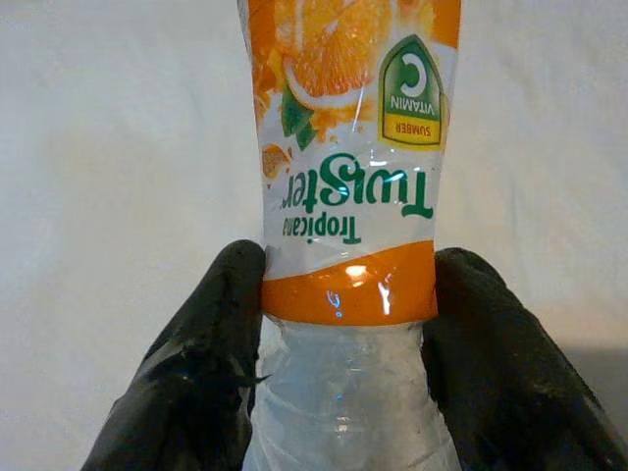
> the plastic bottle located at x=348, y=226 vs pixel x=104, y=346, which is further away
For the plastic bottle located at x=348, y=226 versus pixel x=104, y=346, the deeper object is pixel x=104, y=346.
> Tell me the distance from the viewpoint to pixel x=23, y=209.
From the look of it, pixel x=23, y=209 is 8.4in from the camera.
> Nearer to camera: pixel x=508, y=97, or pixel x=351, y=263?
Of pixel x=508, y=97 and pixel x=351, y=263, the lower depth value goes to pixel x=351, y=263.
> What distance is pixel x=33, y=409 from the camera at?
The range from the camera to pixel x=33, y=409 is 6.4in.
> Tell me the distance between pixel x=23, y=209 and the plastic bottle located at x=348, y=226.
Straight-line distance, pixel x=23, y=209 to the plastic bottle located at x=348, y=226: 8.4in.
